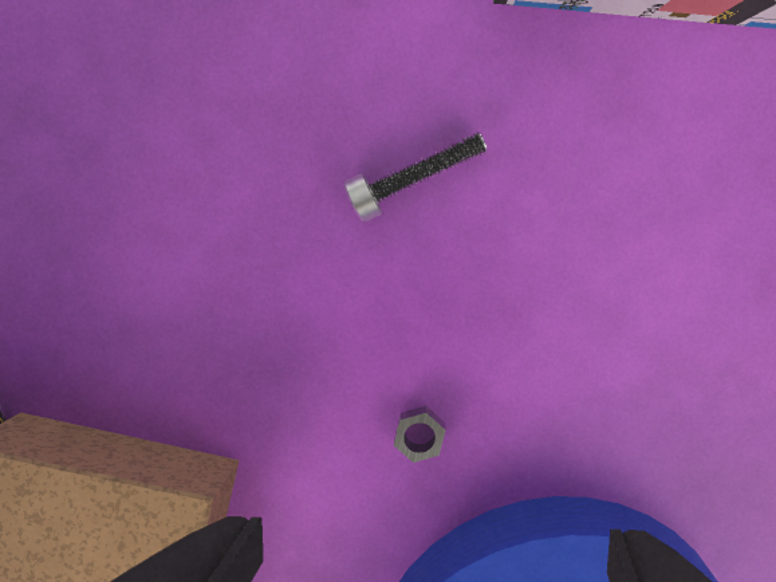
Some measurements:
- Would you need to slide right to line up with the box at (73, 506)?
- no
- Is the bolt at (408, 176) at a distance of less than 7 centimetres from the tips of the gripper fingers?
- no
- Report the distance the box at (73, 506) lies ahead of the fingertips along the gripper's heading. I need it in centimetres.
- 1.5 centimetres
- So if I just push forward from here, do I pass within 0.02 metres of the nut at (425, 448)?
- yes
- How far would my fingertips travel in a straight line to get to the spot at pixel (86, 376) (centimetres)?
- 10.8 centimetres
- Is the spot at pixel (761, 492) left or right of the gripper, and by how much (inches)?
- right 3.7 inches
